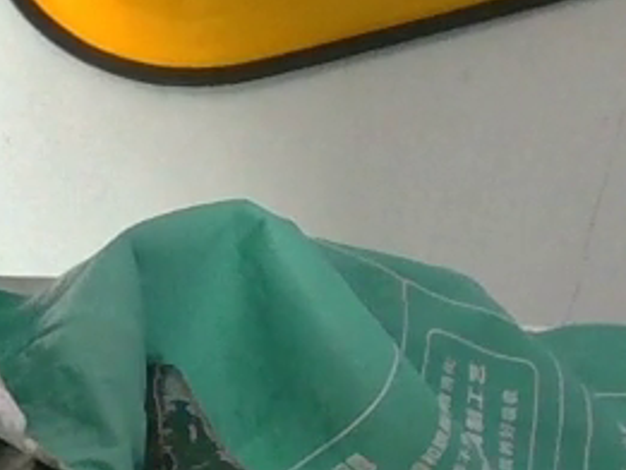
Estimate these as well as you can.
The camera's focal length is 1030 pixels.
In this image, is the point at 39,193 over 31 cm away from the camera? yes
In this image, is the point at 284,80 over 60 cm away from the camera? no
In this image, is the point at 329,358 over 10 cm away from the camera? yes
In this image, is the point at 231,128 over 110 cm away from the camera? no
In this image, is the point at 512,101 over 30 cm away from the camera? yes
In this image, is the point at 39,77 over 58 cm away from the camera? no
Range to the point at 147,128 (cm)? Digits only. 45
